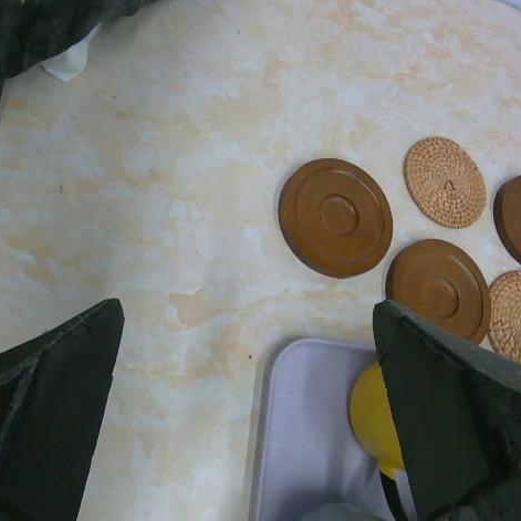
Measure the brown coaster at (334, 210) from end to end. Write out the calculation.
Physical size ≈ 10.8 cm
Endpoints: (292, 175), (379, 262)
Size in the image = √((379 - 292)² + (262 - 175)²) = 123 px
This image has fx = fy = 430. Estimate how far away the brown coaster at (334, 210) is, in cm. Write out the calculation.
Depth = focal length × physical size / size in the image = 430 × 10.8 / 123 = 37.8 cm
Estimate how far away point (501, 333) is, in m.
0.41
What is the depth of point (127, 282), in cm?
32.1
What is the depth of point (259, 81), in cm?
40.5
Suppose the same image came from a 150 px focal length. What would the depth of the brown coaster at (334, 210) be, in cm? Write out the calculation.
Depth = focal length × physical size / size in the image = 150 × 10.8 / 123 = 13.2 cm
